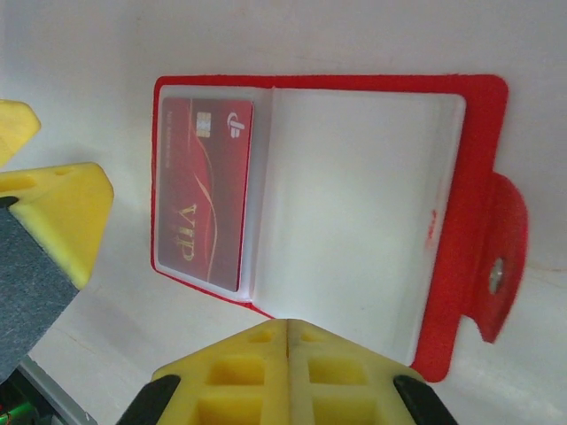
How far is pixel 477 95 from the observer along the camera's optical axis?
111 millimetres

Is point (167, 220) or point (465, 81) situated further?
point (167, 220)

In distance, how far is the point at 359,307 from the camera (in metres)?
0.14

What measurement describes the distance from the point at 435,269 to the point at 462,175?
0.111ft

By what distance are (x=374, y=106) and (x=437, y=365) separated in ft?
0.32

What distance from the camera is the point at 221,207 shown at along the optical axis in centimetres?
15.8

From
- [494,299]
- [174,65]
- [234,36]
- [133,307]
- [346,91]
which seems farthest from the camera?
[133,307]

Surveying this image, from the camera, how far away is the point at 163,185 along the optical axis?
17.6 centimetres

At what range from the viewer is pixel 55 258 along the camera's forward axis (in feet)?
0.33

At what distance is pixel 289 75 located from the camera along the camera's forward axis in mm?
145

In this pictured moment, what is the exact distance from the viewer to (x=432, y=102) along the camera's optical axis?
11.7cm

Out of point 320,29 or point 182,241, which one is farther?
point 182,241

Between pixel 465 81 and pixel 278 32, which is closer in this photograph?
pixel 465 81

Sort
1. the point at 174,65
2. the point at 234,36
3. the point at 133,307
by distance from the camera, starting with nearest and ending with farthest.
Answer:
the point at 234,36, the point at 174,65, the point at 133,307

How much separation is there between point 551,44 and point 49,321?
17.3 centimetres

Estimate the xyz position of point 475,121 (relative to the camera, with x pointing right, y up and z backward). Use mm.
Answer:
(63, 29, -112)

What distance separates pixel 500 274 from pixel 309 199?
0.07 m

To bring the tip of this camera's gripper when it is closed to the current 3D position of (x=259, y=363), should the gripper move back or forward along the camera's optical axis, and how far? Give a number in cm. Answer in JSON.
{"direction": "back", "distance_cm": 2.2}

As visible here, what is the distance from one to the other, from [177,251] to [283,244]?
0.06m

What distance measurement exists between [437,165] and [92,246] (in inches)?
4.70

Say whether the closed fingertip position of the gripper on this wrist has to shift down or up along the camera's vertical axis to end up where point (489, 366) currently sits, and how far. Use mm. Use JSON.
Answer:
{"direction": "down", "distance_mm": 19}

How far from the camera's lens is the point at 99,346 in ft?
0.80

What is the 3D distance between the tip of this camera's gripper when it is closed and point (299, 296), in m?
0.06

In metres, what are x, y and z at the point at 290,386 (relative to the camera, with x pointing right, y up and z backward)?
(0.001, -0.031, -0.061)

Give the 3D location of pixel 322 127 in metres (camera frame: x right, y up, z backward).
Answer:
(0.016, 0.034, -0.139)

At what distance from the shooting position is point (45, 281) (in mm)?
102

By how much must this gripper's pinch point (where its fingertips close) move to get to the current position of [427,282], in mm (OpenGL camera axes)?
(50, 9, -29)
